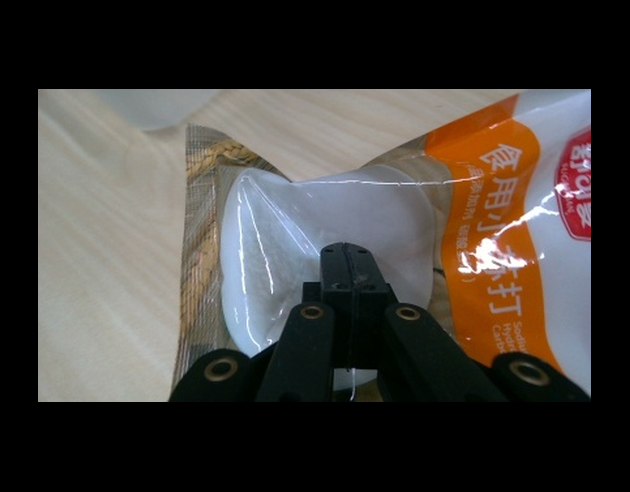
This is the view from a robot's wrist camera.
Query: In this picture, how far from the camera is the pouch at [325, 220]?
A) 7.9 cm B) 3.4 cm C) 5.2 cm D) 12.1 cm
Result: D
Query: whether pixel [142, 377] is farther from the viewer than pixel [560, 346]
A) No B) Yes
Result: B
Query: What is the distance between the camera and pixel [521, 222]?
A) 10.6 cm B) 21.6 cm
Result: A
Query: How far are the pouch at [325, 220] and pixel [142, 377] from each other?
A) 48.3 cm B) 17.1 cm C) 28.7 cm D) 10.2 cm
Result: D
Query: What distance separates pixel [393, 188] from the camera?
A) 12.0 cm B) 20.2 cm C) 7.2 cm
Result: A
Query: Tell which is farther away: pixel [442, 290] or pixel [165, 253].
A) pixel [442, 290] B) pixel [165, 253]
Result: B
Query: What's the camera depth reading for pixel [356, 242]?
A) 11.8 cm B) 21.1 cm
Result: A
